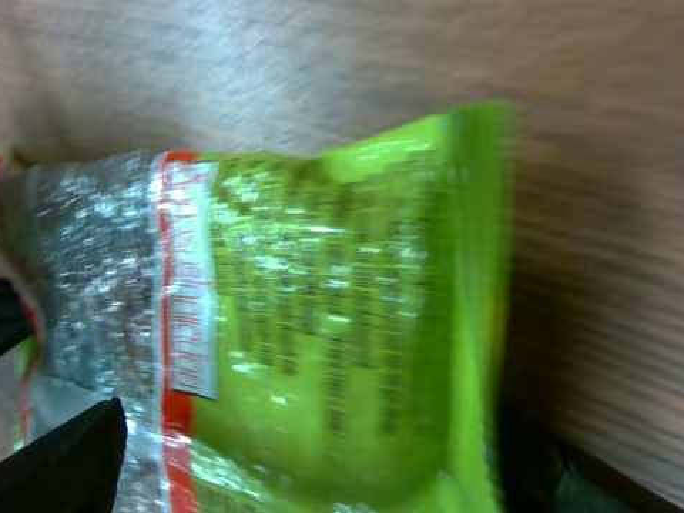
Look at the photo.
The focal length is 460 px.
How far is pixel (x=436, y=462) away from pixel (x=255, y=445)? I need it in millimeters. Leave out the unit.
Answer: 36
How far is pixel (x=614, y=103) away from pixel (x=476, y=36)? I need it in millimeters. Leave out the unit.
Answer: 28
How far is pixel (x=455, y=356) away from pixel (x=30, y=161)? I need it in millimeters. Leave out the unit.
Answer: 146
